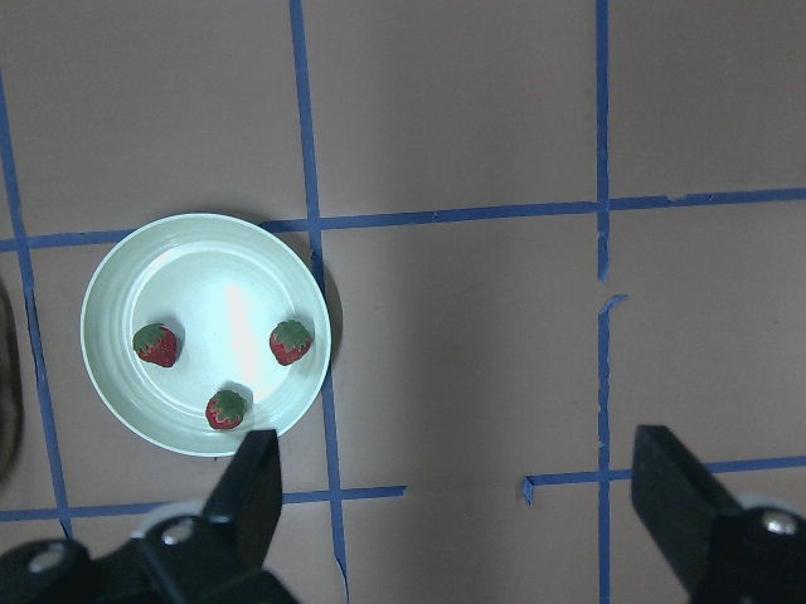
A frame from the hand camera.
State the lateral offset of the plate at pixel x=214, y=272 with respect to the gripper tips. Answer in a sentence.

Measured sideways from the fingers, the position of the plate at pixel x=214, y=272 is 0.181 m to the left.

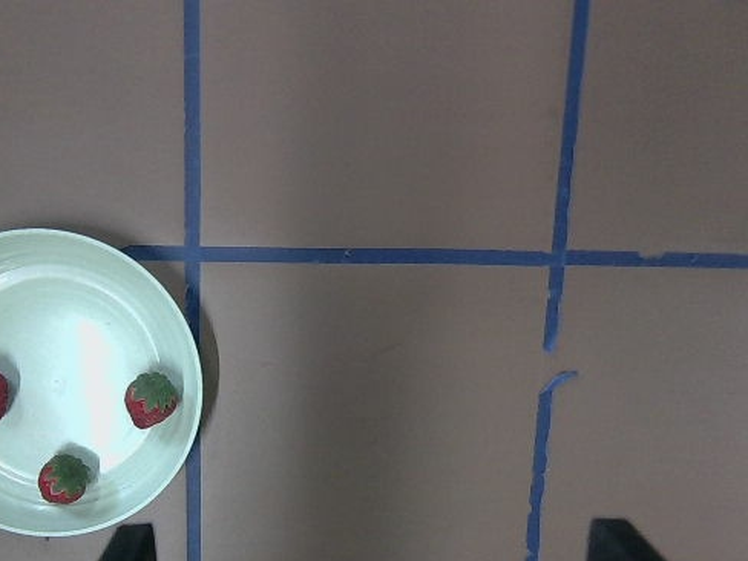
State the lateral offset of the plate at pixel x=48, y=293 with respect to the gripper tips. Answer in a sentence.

Measured sideways from the fingers, the position of the plate at pixel x=48, y=293 is 0.192 m to the left.

